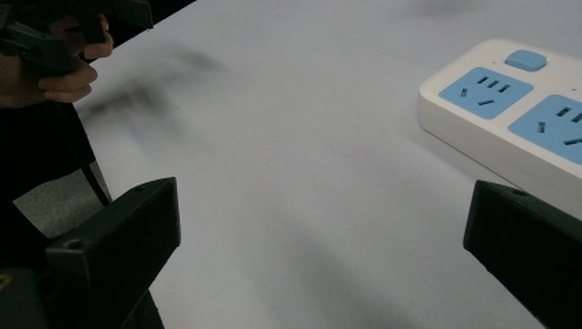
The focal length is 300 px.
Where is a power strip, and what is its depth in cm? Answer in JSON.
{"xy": [500, 102], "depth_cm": 15.7}
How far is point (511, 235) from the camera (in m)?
0.076
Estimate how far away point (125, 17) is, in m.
0.295
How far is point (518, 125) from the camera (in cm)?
14.5
